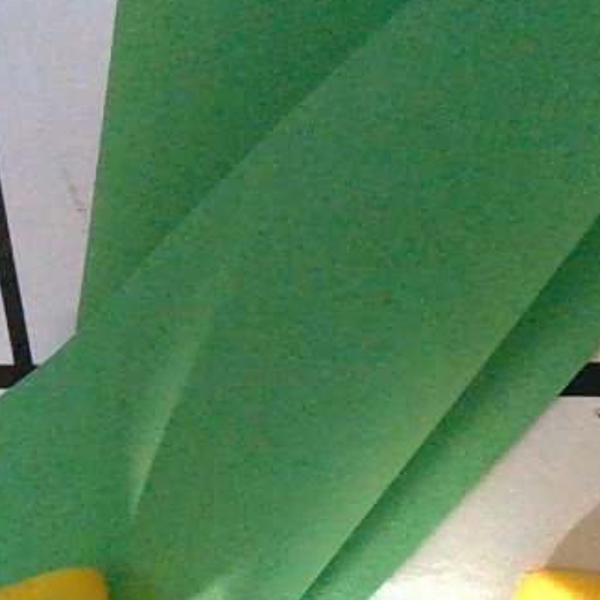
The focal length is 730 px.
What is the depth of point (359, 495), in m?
0.080
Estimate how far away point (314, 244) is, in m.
0.078
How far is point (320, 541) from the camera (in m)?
0.083
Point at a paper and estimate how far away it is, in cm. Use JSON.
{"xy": [414, 253], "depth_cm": 7.4}
